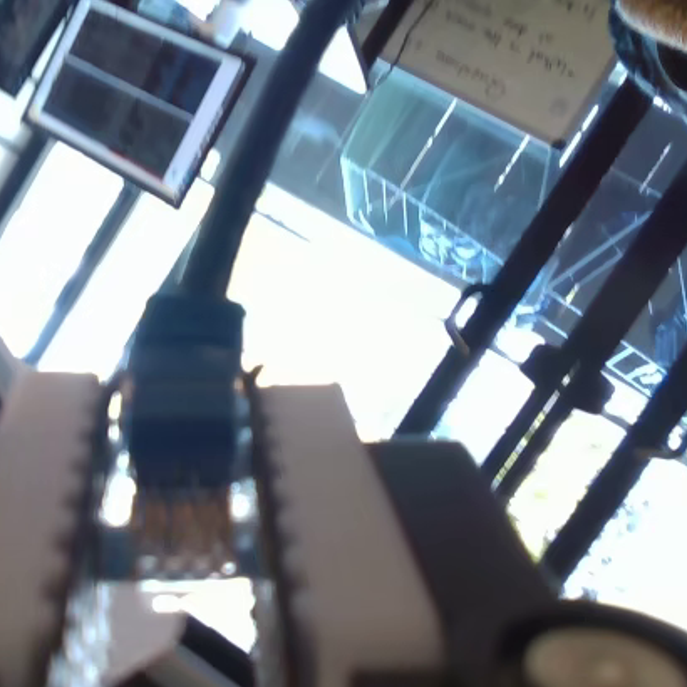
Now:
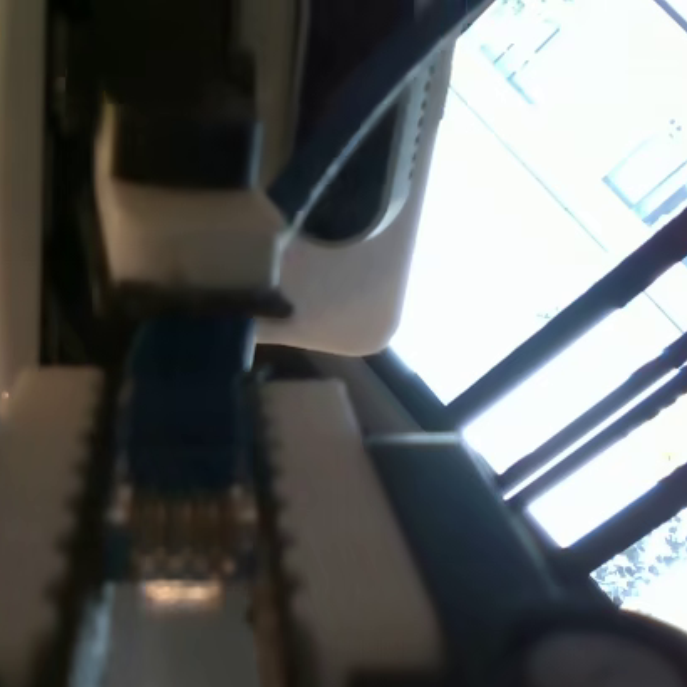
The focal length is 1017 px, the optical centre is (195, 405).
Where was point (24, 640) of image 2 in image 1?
on the gripper
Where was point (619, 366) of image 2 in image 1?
hidden
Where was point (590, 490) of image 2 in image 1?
out of view
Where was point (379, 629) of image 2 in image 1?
on the gripper
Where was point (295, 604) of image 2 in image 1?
on the gripper
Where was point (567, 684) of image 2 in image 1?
on the gripper
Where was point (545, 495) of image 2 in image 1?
out of view
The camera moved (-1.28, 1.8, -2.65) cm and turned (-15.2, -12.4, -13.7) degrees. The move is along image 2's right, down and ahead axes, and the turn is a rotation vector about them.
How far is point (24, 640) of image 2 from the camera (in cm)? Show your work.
In image 1: it moves with the camera, so can't triangulate
Depth by eye ≈ 7.8 cm
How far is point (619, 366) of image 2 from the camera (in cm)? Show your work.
In image 1: hidden, so can't triangulate
Depth by eye ≈ 241.6 cm
